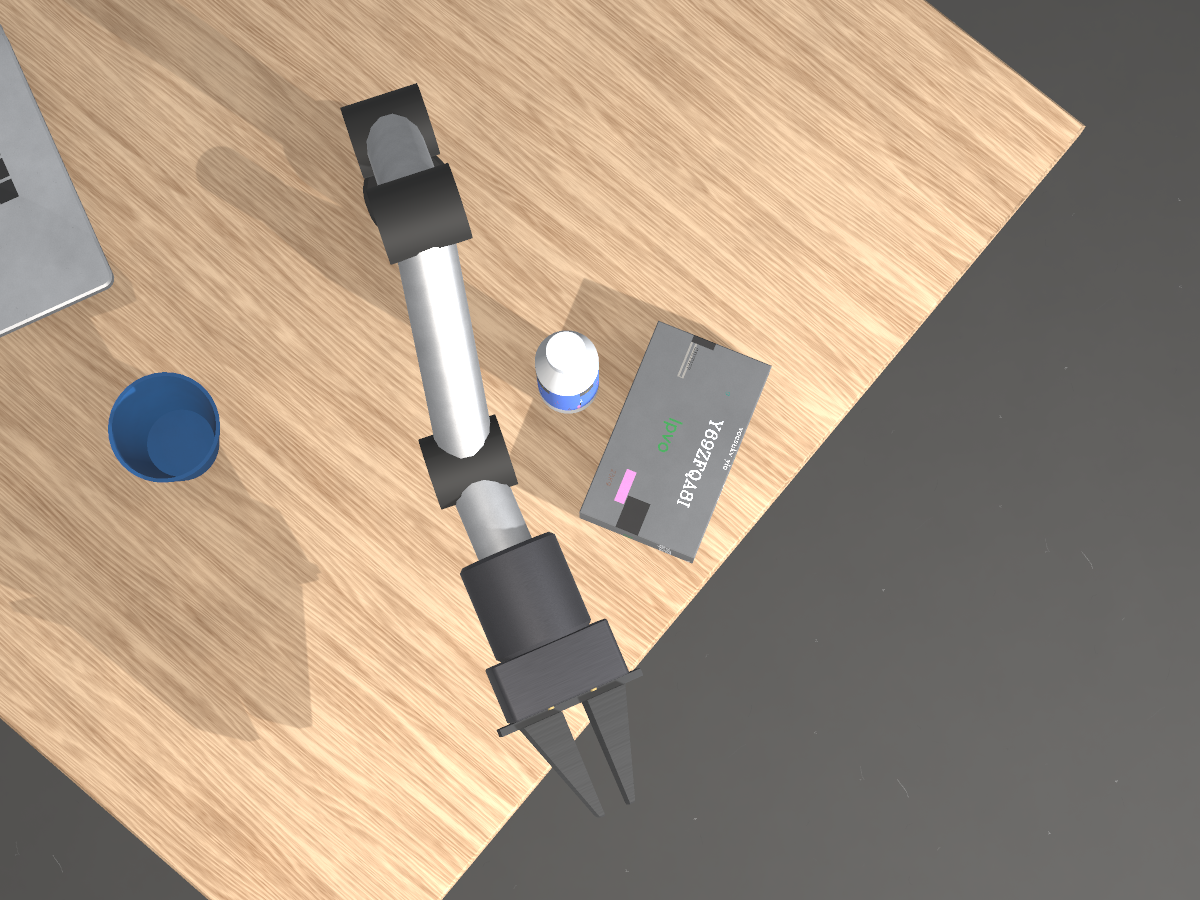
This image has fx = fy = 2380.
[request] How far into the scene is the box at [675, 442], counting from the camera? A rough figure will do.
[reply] 1.9 meters
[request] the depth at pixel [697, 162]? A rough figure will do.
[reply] 1.9 meters
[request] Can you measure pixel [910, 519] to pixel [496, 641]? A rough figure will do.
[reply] 1.0 meters
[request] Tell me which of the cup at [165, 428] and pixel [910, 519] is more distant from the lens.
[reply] pixel [910, 519]
